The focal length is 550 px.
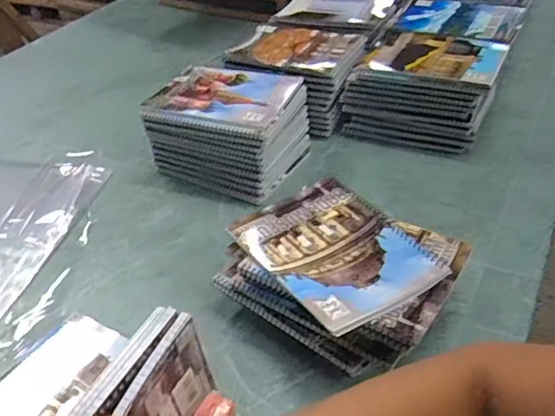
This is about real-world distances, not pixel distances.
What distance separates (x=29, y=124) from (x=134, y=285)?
51.5 centimetres

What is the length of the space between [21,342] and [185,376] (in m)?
0.30

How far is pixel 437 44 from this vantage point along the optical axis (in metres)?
0.93

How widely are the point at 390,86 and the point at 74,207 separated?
0.52 meters

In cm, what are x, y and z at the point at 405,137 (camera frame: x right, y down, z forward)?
(20.9, -11.6, 89.6)

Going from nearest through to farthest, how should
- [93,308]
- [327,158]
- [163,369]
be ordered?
[163,369] < [93,308] < [327,158]

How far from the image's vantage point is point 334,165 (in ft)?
2.88

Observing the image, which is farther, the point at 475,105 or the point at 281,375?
the point at 475,105

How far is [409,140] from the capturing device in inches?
35.30

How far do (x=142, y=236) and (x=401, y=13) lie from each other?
2.284ft

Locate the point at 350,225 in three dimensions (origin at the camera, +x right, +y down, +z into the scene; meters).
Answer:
(0.081, 0.020, 0.610)

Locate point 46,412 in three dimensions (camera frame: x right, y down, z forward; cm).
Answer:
(-23.0, 20.3, 54.4)

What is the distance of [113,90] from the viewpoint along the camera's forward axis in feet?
3.74

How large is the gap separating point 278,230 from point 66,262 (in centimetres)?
31.7

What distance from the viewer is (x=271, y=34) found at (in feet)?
3.25

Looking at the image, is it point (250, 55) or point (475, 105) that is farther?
point (250, 55)

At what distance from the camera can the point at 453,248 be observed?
57.7cm

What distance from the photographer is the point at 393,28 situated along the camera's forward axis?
97.0 centimetres

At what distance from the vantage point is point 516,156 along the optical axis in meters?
0.86

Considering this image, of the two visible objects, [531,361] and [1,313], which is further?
[1,313]

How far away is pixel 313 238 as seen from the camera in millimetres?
600

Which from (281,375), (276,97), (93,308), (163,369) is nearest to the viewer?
(163,369)

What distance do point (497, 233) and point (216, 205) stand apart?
387 millimetres
